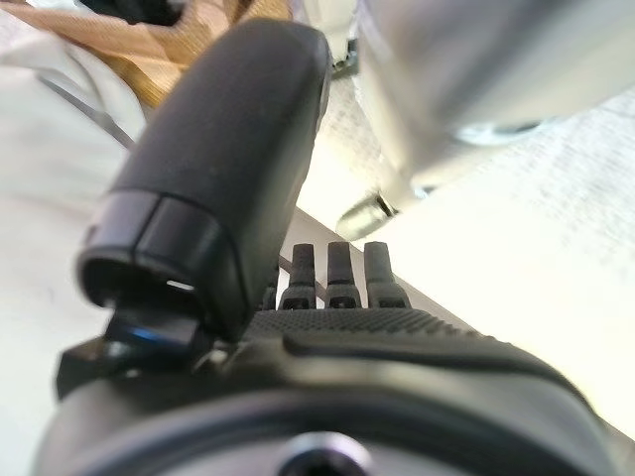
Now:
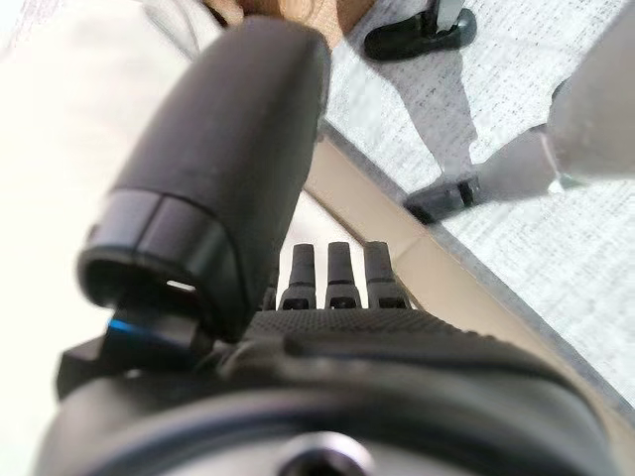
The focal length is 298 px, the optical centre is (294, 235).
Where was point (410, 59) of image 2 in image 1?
hidden
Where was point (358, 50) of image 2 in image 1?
hidden
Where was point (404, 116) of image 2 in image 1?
hidden
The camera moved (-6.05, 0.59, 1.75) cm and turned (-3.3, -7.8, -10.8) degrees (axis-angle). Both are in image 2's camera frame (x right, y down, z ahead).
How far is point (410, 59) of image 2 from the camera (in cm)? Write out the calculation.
Match in image 1: hidden, so can't triangulate
Estimated depth ≈ 59.3 cm
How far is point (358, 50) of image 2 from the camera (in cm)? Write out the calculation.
Match in image 1: hidden, so can't triangulate
Estimated depth ≈ 62.9 cm
